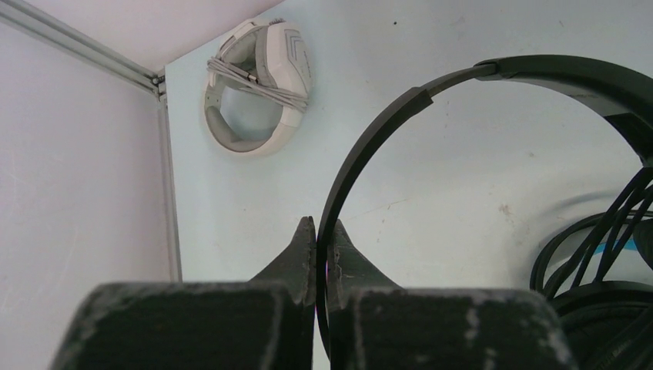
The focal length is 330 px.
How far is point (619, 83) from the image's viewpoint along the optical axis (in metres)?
0.09

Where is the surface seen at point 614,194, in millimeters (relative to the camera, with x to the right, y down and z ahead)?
(304, 9, 348)

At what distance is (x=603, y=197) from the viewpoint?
35.2 centimetres

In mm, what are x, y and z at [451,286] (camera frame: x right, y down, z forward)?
(147, 120, 394)

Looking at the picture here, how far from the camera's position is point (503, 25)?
42.2 cm

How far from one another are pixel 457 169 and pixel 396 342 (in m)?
0.41

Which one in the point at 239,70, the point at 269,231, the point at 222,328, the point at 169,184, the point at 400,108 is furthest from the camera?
the point at 169,184

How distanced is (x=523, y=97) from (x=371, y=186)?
0.704 ft

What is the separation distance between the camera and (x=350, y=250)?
0.340 ft

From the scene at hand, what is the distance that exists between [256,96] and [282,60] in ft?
0.43

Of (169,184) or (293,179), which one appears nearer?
(293,179)

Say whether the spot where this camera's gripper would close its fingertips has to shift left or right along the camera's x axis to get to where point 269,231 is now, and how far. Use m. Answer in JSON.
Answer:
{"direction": "left", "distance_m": 0.087}

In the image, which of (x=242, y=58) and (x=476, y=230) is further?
(x=242, y=58)

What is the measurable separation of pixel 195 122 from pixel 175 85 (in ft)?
0.34

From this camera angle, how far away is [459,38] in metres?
0.44

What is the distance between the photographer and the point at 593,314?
0.13 metres

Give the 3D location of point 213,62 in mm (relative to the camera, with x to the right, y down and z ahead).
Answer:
(-169, -180, 482)

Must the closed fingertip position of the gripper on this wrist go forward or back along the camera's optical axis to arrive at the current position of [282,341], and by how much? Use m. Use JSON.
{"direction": "back", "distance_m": 0.113}

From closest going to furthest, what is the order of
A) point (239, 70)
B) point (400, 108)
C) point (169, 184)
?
point (400, 108) → point (239, 70) → point (169, 184)

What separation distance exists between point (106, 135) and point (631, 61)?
762mm

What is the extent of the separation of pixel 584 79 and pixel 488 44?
1.271 feet

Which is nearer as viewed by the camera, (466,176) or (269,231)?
(466,176)

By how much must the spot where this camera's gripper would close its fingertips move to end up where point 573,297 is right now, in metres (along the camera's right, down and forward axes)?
(0.103, 0.028, -0.015)

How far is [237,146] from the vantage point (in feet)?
1.65

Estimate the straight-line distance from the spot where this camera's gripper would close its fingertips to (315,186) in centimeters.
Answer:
33.7

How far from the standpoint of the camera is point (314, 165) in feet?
1.61

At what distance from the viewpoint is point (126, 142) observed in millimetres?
614
